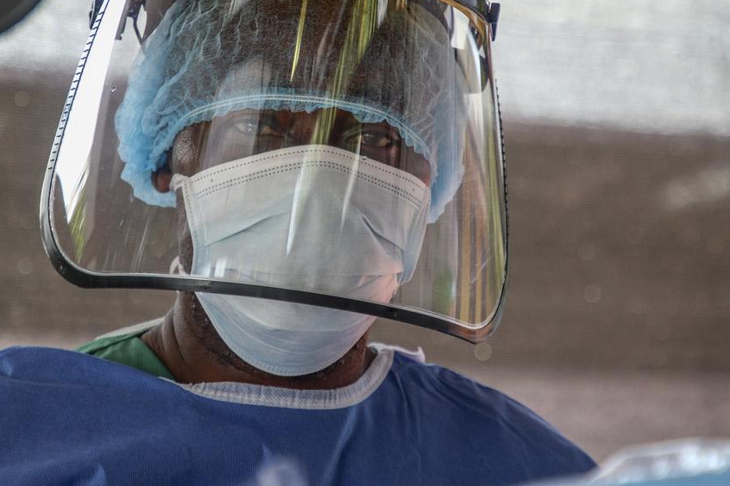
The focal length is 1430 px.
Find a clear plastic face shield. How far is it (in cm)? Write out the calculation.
Position in the image: (284, 148)
Edge pixels: (66, 114), (501, 179)
Apparent size = √((501 − 66)² + (179 − 114)²) = 440 px
Real size ≈ 30.3 cm
Distance from the camera = focal length × real size / apparent size = 1430 × 30.3 / 440 = 98.5 cm
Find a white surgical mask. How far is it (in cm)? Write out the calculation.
Position in the image: (300, 248)
Edge pixels: (202, 302), (419, 181)
Apparent size = √((419 − 202)² + (302 − 181)²) = 248 px
Real size ≈ 16.6 cm
Distance from the camera = focal length × real size / apparent size = 1430 × 16.6 / 248 = 95.7 cm
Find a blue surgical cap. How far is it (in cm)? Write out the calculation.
Position in the image: (273, 73)
Edge pixels: (130, 71), (459, 68)
Apparent size = √((459 − 130)² + (71 − 68)²) = 329 px
Real size ≈ 22.6 cm
Distance from the camera = focal length × real size / apparent size = 1430 × 22.6 / 329 = 98.2 cm
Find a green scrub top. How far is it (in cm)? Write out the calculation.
Position in the image: (128, 353)
Edge pixels: (87, 342), (174, 377)
Apparent size = √((174 − 87)² + (377 − 342)²) = 94 px
Real size ≈ 6.9 cm
Distance from the camera = focal length × real size / apparent size = 1430 × 6.9 / 94 = 105.0 cm
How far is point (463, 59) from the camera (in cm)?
104.1
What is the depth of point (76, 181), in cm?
101.6
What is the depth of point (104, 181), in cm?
102.2
